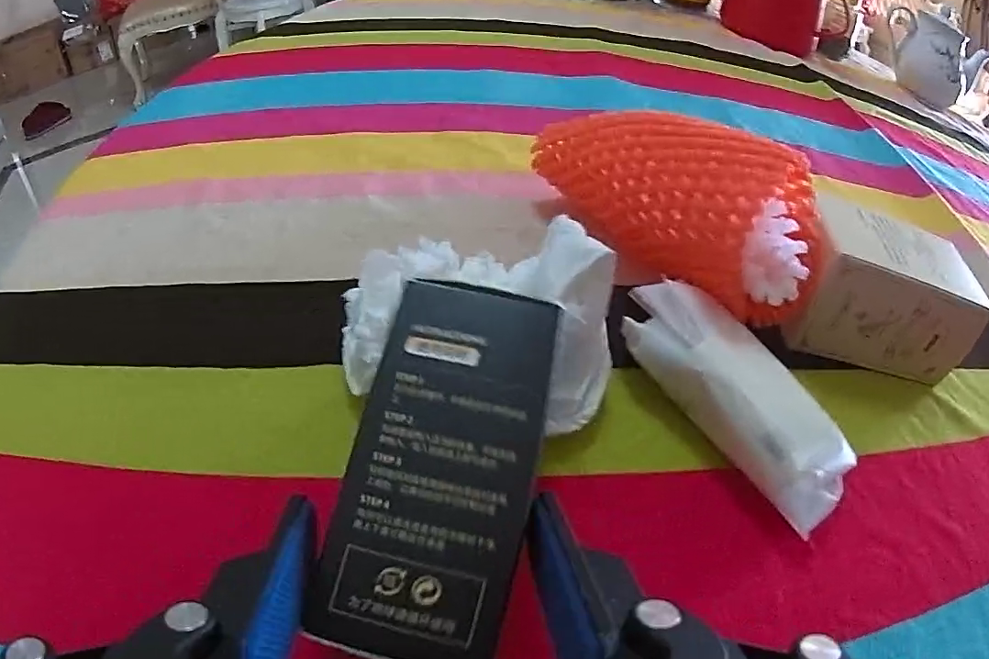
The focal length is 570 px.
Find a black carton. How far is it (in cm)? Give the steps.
Pixel: (434, 473)
Edge pixels: (350, 454), (532, 499)
Size in pixels = sqrt((532 - 350)**2 + (499 - 454)**2) = 187 px
Actual size ~ 3.9 cm
Distance = focal length * actual size / size in pixels = 570 * 3.9 / 187 = 11.9 cm
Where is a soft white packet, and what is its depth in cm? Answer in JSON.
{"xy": [746, 418], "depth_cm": 15.3}
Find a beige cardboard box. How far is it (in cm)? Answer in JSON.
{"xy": [893, 307], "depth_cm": 16.8}
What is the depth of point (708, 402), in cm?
16.2
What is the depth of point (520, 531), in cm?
10.8
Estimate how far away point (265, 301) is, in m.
0.21
